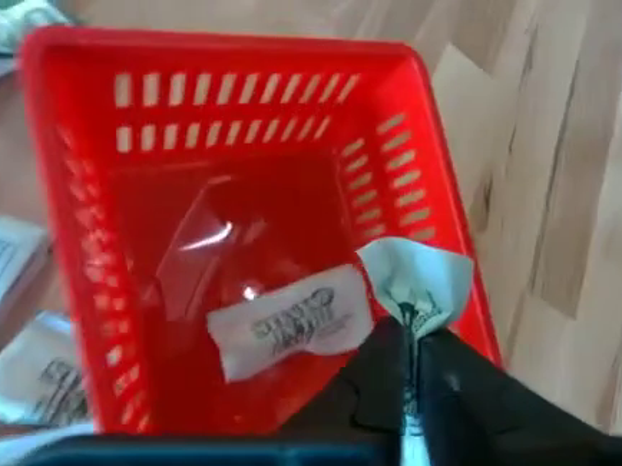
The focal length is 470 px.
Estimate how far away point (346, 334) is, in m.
0.180
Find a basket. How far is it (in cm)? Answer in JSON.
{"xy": [169, 112], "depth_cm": 13.9}
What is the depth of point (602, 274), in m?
0.275
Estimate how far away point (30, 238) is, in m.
0.141
